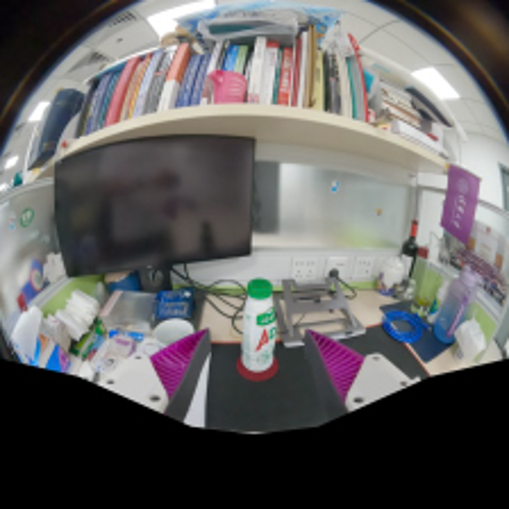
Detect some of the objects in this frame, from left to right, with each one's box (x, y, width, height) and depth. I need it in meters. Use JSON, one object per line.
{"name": "black monitor", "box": [55, 136, 199, 141], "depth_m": 0.386}
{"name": "white cup", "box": [152, 318, 41, 27], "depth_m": 0.354}
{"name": "red round coaster", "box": [236, 357, 43, 25], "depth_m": 0.345}
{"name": "white bottle", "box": [241, 279, 36, 94], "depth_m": 0.312}
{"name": "blue cable coil", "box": [382, 311, 47, 32], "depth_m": 0.483}
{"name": "wine bottle", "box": [400, 220, 18, 57], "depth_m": 0.577}

